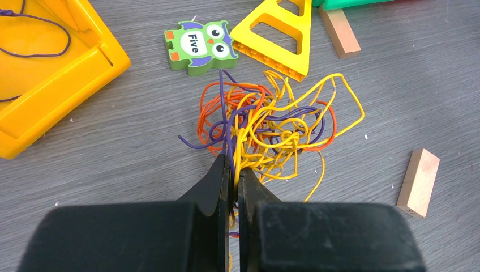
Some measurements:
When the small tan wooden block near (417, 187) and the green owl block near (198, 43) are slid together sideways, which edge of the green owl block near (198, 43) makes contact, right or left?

right

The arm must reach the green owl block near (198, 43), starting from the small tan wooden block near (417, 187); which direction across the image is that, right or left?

left

